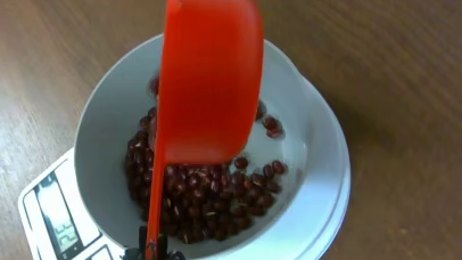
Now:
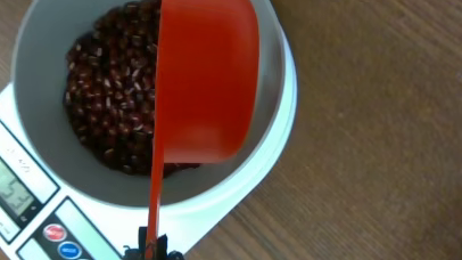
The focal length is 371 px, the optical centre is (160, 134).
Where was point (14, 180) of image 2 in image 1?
[68, 220]
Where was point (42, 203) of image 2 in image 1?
[84, 246]
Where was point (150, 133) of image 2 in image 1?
[186, 198]
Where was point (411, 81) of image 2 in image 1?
out of view
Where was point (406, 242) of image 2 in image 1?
out of view
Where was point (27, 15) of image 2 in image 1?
[105, 76]
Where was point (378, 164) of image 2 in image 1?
out of view
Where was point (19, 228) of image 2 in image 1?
out of view
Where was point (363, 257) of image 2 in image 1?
out of view
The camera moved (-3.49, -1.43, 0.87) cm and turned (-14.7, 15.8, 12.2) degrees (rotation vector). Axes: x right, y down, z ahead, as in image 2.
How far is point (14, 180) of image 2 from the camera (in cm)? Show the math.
Same point in image 1: (68, 220)
Lens distortion: small
Without the rotation = (68, 220) rotated by (14.7, -15.8, -12.2) degrees = (-33, 157)
Parallax in x = -33 - 14 = -47 px
Pixels from centre = -33 - 160 = -193 px
Depth = (focal length · move right - pixels from centre · move ahead) / parallax = (371 · (-3.49) - (-193) · 0.87) / (-47) = (-1294.79 - (-167.91)) / (-47) = -1126.88 / (-47) = 24.0 cm
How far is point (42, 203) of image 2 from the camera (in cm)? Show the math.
Same point in image 1: (84, 246)
Lens distortion: small
Without the rotation = (84, 246) rotated by (14.7, -15.8, -12.2) degrees = (-7, 178)
Parallax in x = -7 - 42 = -49 px
Pixels from centre = -7 - 160 = -167 px
Depth = (focal length · move right - pixels from centre · move ahead) / parallax = (371 · (-3.49) - (-167) · 0.87) / (-49) = (-1294.79 - (-145.29)) / (-49) = -1149.5 / (-49) = 23.5 cm
